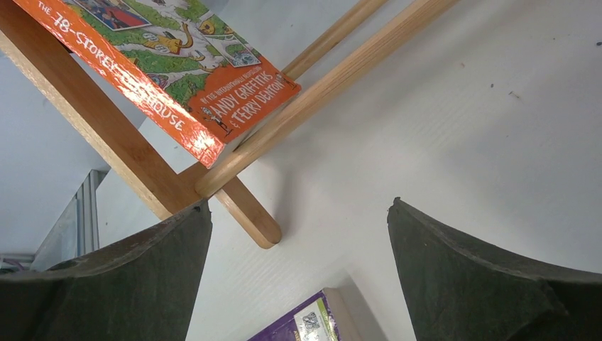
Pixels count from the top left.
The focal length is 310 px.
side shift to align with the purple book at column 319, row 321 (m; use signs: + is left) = -0.012
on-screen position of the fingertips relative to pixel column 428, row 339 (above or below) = above
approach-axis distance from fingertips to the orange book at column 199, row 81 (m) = 0.090
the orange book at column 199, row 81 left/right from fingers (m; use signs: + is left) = +0.066
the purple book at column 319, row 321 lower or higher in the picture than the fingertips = lower
